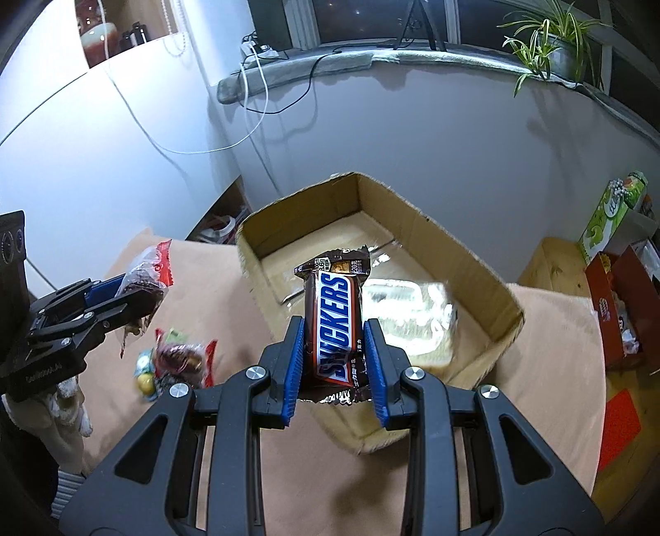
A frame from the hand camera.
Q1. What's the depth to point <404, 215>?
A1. 26.4 centimeters

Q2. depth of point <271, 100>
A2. 53.5 centimeters

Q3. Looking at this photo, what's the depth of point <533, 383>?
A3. 16.2 centimeters

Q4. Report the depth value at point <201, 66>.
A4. 47.4 centimeters

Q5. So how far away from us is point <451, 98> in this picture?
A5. 40.6 centimeters

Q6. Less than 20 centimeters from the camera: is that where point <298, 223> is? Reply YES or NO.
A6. NO

